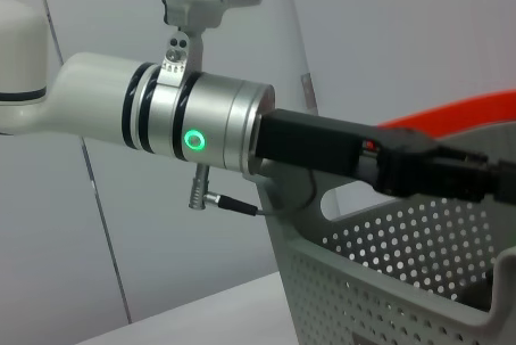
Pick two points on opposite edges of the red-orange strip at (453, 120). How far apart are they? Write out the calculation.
Real span ≈ 2.3 cm
Edge pixels: (451, 104), (456, 131)
Span in the image = √((456 - 451)² + (131 - 104)²) = 27 px
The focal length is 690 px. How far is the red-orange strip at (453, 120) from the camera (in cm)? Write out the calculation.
Depth = focal length × real span / span in the image = 690 × 2.3 / 27 = 58.8 cm
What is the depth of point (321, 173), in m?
0.552
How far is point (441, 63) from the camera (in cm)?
66.5
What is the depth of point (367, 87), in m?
0.778
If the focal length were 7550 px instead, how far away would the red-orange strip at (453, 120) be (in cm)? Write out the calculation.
Depth = focal length × real span / span in the image = 7550 × 2.3 / 27 = 643.1 cm
